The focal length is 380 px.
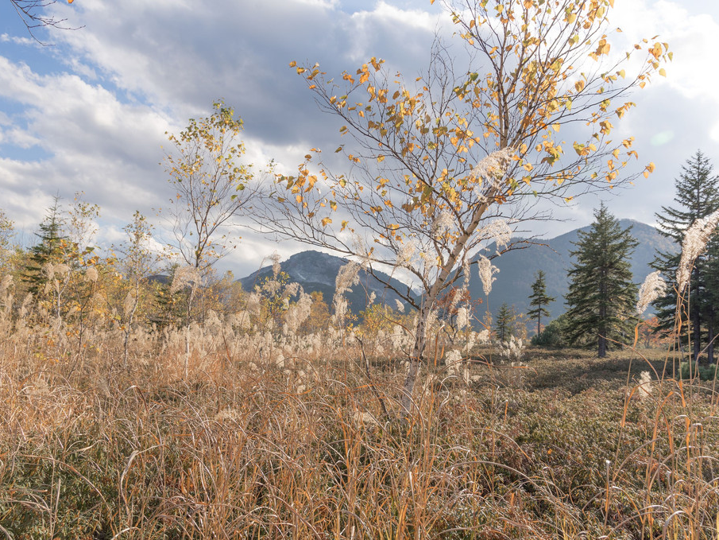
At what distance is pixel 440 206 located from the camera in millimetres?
4749

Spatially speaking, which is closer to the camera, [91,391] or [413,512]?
[413,512]

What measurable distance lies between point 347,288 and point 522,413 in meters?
3.74

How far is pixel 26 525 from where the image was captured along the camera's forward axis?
2.38 m

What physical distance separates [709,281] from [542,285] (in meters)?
14.8

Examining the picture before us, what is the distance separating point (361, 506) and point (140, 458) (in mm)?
1867

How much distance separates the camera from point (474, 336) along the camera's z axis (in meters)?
9.20

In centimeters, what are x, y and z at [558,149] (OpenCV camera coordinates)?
(218, -133, 421)

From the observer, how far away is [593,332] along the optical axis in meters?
21.5

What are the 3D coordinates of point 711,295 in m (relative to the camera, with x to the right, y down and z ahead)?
(17.32, 1.26, 19.02)

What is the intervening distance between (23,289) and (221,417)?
95.2 feet

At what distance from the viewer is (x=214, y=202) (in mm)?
7946

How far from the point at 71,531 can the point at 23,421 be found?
6.22 ft

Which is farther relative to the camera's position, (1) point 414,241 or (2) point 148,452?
(1) point 414,241

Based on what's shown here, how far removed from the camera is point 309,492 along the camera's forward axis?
2433 millimetres

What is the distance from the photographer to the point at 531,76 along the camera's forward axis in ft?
14.5

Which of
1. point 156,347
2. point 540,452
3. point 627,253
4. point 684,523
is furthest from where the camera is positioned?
point 627,253

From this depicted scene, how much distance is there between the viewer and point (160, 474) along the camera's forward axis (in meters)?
2.75

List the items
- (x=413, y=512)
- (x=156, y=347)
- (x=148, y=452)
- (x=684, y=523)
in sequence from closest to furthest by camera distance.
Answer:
1. (x=413, y=512)
2. (x=684, y=523)
3. (x=148, y=452)
4. (x=156, y=347)

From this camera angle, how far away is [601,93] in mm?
4696

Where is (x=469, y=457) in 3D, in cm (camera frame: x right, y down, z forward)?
(102, 174, 354)

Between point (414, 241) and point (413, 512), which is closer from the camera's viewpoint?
point (413, 512)

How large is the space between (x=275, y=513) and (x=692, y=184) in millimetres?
27678
